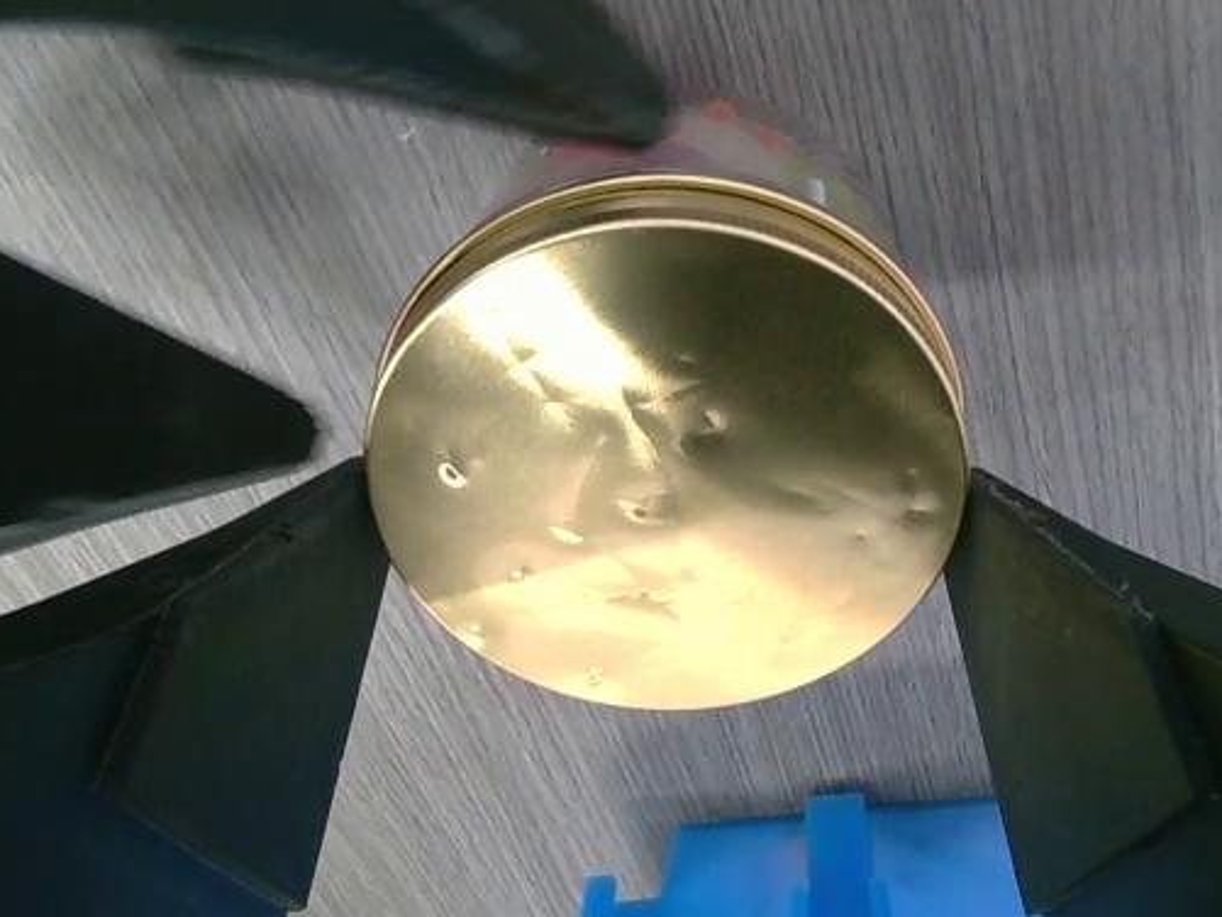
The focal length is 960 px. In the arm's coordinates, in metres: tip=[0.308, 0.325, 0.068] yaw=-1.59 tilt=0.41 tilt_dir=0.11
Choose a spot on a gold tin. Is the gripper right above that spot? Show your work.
Gold tin: at (667, 445)
Going straight down, the gripper lands at: (666, 484)
Gap right in the picture ≈ 0.002 m
Gap up in the picture ≈ 0.020 m
Picture right, in the arm's axes = (cos(yaw), sin(yaw)) = (cos(-1.59), sin(-1.59)) = (-0.019, -1.000)
Picture up, in the arm's axes = (-sin(yaw), cos(yaw)) = (1.000, -0.019)
Move = gap right · picture right + gap up · picture up = 0.002 · (-0.019, -1.000) + 0.020 · (1.000, -0.019) = (0.020, -0.002) m
Goal = tip + move = (0.308, 0.325) + (0.020, -0.002) = (0.328, 0.323) m
Distance to move = √(0.020² + (-0.002)²) = 0.02010 m
Lined up (within 0.02 m)? 0.02010 ≥ 0.02, so no
